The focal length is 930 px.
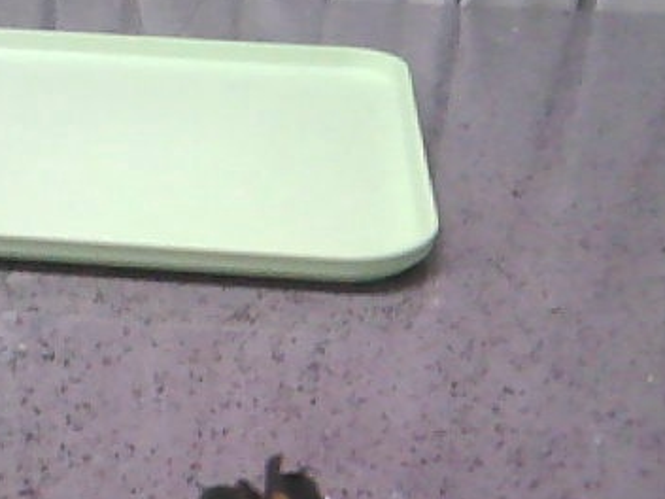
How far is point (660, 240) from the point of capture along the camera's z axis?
37.1 cm

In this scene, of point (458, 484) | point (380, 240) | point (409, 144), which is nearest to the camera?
point (458, 484)

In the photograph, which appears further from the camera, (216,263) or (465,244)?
(465,244)

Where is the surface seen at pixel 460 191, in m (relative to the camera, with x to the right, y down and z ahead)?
(0.054, -0.024, 0.404)

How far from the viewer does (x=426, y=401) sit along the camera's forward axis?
0.26 m

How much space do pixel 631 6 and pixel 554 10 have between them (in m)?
0.06

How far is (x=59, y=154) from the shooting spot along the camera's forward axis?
405 mm

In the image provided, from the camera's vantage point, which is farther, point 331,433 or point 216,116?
point 216,116

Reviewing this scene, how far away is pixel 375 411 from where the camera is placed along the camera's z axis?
0.848 ft

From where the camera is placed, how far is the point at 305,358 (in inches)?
10.99

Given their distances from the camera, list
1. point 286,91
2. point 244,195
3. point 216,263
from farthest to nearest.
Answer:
point 286,91, point 244,195, point 216,263

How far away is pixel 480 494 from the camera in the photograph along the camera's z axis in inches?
9.09

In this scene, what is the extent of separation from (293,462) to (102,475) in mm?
48

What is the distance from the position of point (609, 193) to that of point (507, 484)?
0.683ft

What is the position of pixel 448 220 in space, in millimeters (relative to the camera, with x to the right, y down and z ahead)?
(46, -11, 378)

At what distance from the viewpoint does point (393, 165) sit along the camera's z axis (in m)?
0.42

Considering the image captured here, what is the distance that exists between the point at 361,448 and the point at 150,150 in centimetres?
22.0

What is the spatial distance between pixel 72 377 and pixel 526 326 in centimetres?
14.4

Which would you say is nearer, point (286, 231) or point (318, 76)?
point (286, 231)

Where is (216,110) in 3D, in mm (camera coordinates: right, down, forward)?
(-59, -71, 474)

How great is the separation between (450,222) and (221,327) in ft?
0.40

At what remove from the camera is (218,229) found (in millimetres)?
350

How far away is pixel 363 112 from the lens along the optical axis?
0.49m
